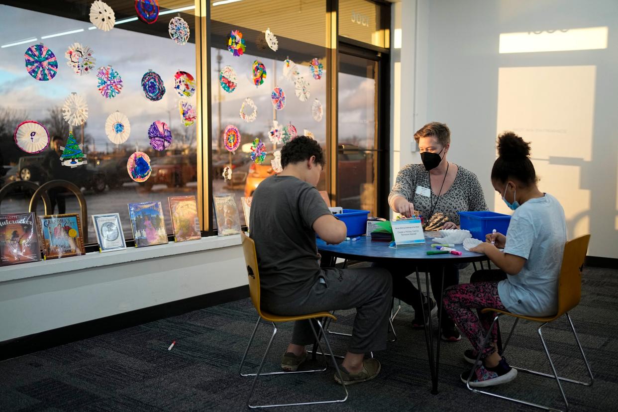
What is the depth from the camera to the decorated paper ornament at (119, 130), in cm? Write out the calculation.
Edges: (117, 111), (117, 145)
Actual span across the view: about 25.3 cm
Span in the image = 145 - 111 = 34 px
Focal length: about 560 px
Depth = focal length * actual span / span in the image = 560 * 25.3 / 34 = 416.7 cm
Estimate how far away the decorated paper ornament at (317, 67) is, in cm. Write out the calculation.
Edges: (313, 58), (320, 79)
Actual span across the view: about 23.6 cm
Span in the image = sqrt((320 - 313)^2 + (79 - 58)^2) = 22 px
Depth = focal length * actual span / span in the image = 560 * 23.6 / 22 = 600.7 cm
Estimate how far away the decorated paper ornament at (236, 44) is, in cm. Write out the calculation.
Edges: (236, 29), (237, 56)
Actual span across the view: about 24.2 cm
Span in the image = sqrt((237 - 236)^2 + (56 - 29)^2) = 27 px
Depth = focal length * actual span / span in the image = 560 * 24.2 / 27 = 501.9 cm
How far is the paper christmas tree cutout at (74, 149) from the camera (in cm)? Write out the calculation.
Edges: (71, 130), (71, 168)
Actual span across the view: about 26.2 cm
Span in the image = 168 - 130 = 38 px
Depth = focal length * actual span / span in the image = 560 * 26.2 / 38 = 386.1 cm
